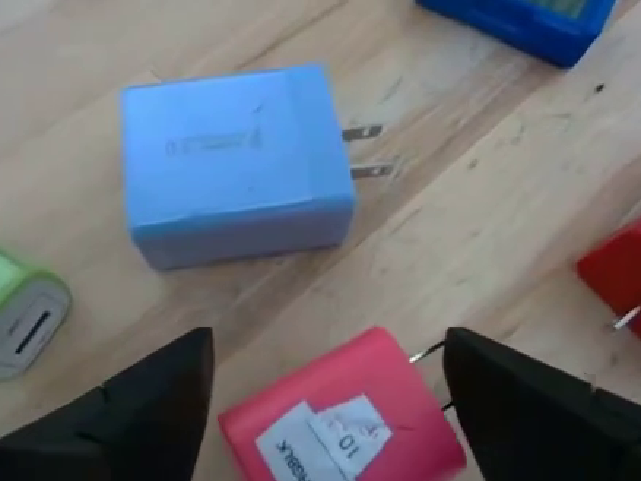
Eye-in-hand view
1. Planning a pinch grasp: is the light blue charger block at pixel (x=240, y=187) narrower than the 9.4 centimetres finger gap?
Yep.
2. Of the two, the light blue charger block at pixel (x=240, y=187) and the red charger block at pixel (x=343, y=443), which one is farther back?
The light blue charger block.
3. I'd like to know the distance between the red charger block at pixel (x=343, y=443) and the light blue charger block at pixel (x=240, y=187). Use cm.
6.0 centimetres.
